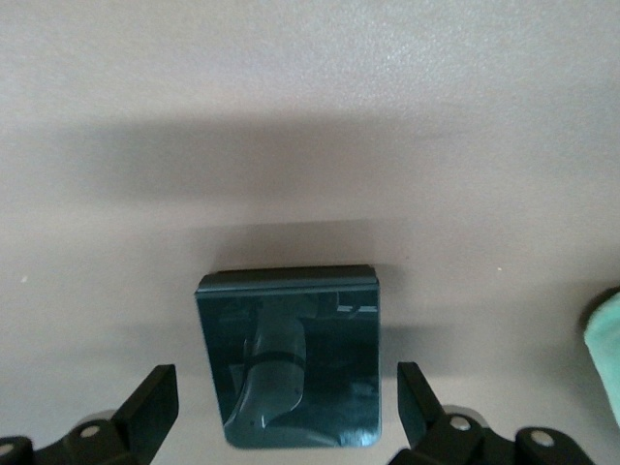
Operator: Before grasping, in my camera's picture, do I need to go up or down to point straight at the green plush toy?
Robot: up
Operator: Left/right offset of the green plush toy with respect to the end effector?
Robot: 122mm right
